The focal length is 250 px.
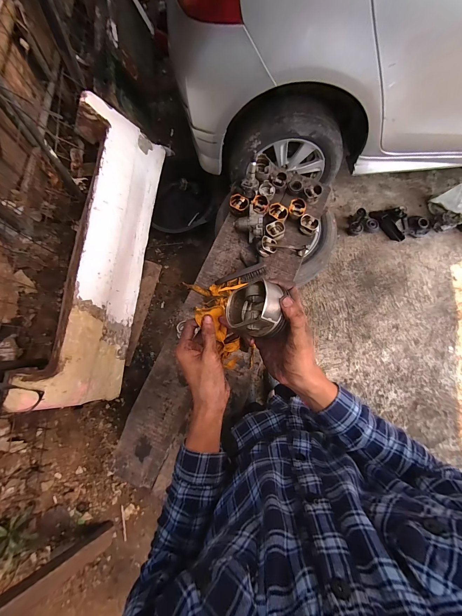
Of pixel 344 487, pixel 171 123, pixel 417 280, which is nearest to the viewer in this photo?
pixel 344 487

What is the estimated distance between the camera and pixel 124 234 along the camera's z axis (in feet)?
3.965

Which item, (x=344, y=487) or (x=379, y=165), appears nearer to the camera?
(x=344, y=487)

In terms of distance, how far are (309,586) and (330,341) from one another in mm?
1326

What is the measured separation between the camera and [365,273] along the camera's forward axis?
1.503 metres

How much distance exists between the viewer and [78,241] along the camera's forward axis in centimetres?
110.0

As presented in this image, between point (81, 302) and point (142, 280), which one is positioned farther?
point (142, 280)

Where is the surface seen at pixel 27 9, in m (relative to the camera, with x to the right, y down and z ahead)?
(-0.834, -1.221, 1.041)

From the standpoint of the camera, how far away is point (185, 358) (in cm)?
35.0

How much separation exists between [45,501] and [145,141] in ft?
5.743

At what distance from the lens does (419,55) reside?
95.9cm

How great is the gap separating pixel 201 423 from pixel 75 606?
1508 mm

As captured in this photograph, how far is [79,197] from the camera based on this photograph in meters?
1.236

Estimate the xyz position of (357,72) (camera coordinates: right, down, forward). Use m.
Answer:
(0.445, -0.827, 0.892)

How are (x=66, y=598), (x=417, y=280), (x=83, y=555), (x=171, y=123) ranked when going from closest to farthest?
(x=83, y=555) → (x=66, y=598) → (x=417, y=280) → (x=171, y=123)

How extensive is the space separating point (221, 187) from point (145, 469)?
1355 mm

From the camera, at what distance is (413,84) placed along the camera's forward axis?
1038mm

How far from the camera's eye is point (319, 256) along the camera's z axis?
1.167 meters

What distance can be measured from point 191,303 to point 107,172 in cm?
74.4

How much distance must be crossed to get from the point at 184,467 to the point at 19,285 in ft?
3.693

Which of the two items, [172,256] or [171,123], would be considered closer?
[172,256]

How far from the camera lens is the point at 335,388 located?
0.333 m

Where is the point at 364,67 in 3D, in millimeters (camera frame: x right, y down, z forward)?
(459, -829, 876)
